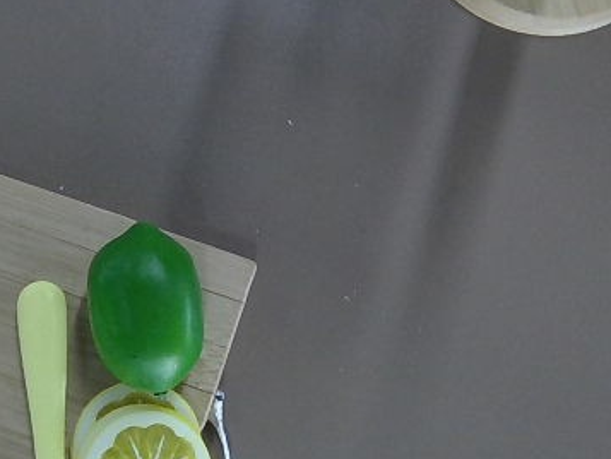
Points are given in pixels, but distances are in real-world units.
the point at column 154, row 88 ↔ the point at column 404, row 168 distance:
131 millimeters
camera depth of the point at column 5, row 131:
375 millimeters
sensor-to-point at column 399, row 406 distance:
390 millimeters
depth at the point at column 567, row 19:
416 millimeters
